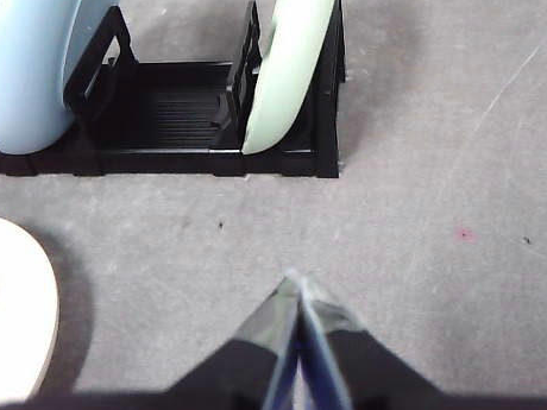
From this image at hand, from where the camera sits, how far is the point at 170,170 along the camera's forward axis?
0.402m

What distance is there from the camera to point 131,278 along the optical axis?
1.157ft

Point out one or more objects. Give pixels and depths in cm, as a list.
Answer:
- rack (186,121): 43.0 cm
- blue plate (48,21): 29.6 cm
- green plate (297,21): 26.1 cm

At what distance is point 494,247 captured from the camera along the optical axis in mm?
324

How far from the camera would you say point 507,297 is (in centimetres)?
30.3

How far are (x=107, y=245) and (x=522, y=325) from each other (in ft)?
0.869

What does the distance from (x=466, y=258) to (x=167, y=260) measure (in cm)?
19.0

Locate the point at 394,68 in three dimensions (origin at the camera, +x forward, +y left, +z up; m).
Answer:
(0.442, -0.101, 0.115)

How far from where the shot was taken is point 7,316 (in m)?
0.346

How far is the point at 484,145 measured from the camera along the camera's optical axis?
0.375 m

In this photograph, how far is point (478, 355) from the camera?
28.6 cm

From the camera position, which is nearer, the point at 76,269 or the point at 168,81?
the point at 76,269

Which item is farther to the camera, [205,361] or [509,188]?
[509,188]

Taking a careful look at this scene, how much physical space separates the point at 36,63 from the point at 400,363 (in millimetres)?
284

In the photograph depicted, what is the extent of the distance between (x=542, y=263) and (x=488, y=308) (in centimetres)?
4.6

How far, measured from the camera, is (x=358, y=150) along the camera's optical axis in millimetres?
391

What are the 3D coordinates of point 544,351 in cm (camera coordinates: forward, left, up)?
(28.2, -14.4, -7.8)

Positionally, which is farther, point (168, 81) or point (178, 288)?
point (168, 81)
